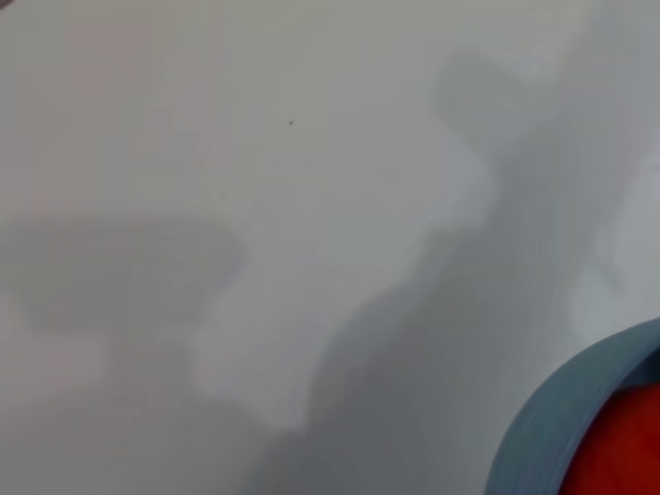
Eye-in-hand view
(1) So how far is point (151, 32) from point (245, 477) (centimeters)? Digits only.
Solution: 21.6
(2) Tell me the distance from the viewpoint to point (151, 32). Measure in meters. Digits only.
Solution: 0.315
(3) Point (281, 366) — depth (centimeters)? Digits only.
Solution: 26.8
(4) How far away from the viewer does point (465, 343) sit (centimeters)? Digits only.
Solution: 28.5
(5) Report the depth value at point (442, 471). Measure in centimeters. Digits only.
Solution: 26.4
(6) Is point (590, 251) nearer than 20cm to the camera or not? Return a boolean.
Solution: False
